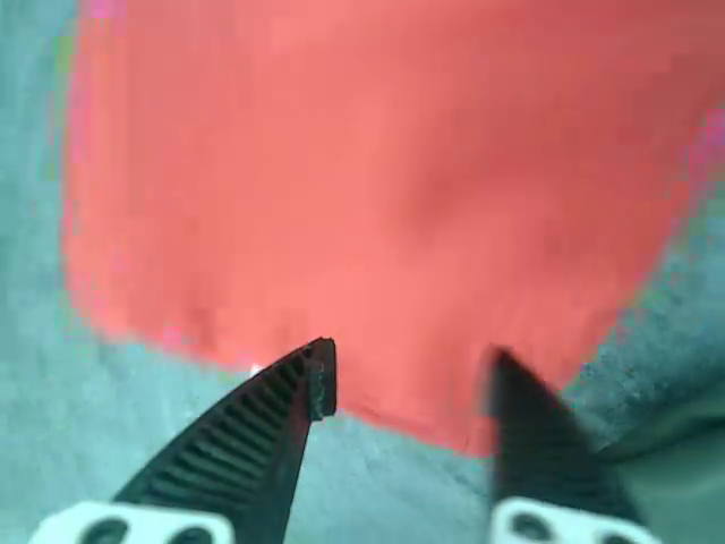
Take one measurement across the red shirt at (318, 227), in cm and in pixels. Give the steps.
True size ≈ 20.8 cm
Opposite edges: (64, 227), (672, 227)
Size in the image = 672 − 64 = 608 px
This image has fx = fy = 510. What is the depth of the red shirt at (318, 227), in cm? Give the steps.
Depth = focal length × true size / size in the image = 510 × 20.8 / 608 = 17.4 cm
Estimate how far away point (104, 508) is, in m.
0.073
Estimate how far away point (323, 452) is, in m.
0.223
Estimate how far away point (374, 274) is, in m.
0.184
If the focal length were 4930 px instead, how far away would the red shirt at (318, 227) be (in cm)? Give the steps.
Depth = focal length × true size / size in the image = 4930 × 20.8 / 608 = 168.7 cm
